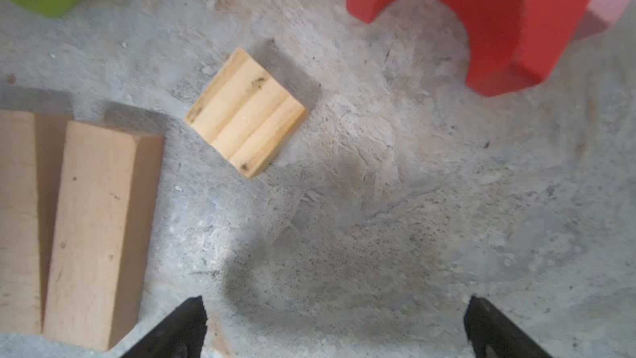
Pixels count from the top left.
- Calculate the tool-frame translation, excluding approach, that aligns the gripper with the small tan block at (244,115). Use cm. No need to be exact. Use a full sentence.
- To line the gripper up with the small tan block at (244,115) in its own frame, it should move 3 cm to the left and 6 cm up.
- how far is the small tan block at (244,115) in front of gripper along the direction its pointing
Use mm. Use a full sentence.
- Along where the gripper points, the separation between its tips and the small tan block at (244,115) is 25 mm.
